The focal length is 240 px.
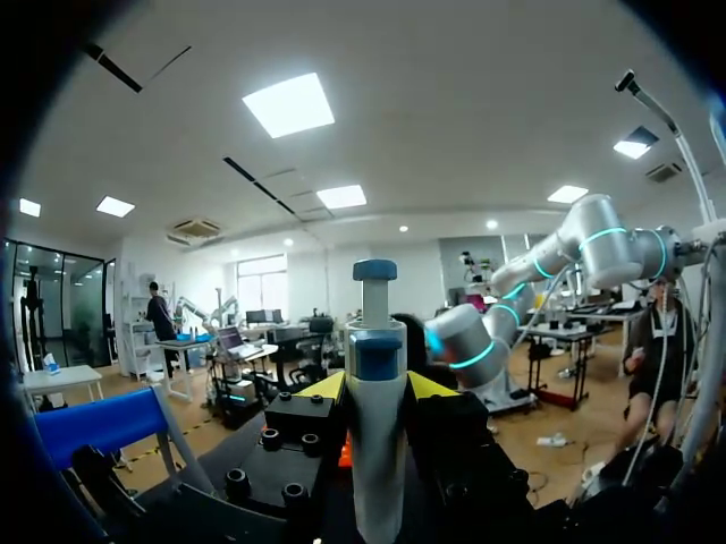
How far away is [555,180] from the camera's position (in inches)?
101.49

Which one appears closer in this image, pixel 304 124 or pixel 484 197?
pixel 304 124

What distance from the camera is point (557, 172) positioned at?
7.739ft

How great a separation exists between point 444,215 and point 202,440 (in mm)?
4538

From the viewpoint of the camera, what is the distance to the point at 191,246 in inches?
158.06

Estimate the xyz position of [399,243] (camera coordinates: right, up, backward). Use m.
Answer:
(0.575, 0.932, -5.445)

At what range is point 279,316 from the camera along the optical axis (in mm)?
5440

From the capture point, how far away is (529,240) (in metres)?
5.233

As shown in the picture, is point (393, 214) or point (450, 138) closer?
point (450, 138)

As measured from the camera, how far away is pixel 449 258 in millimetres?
5367

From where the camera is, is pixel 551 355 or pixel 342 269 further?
pixel 342 269

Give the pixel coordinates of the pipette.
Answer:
(374, 421)

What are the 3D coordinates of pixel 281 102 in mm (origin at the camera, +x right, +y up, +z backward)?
(-673, 1317, -1283)

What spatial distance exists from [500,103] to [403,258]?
4.144 m

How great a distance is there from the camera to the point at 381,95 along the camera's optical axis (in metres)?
1.435

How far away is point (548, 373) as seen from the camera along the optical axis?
2.480 m

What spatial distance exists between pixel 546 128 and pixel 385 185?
2.138m

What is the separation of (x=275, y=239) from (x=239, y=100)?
3.401m
